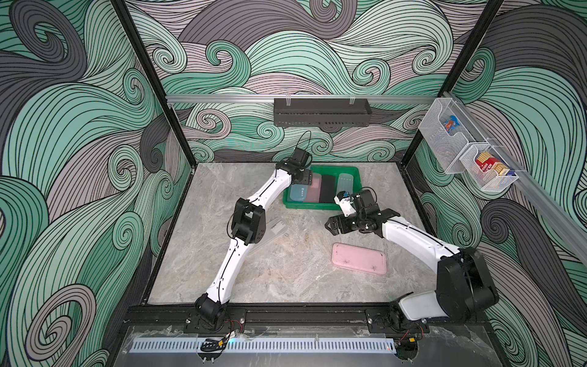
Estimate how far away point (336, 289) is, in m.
0.820
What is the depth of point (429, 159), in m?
1.069
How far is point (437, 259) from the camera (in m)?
0.463
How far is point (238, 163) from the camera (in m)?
1.228
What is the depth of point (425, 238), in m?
0.516
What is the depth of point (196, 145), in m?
1.195
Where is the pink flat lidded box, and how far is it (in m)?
(371, 261), 0.855 m
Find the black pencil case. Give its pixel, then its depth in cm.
(327, 188), 110.6 cm
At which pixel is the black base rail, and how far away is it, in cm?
(241, 320), 74.5 cm
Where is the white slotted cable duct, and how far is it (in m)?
(374, 345), 0.711 m
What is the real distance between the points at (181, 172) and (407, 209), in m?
1.136
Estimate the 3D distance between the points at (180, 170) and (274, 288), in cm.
76.0
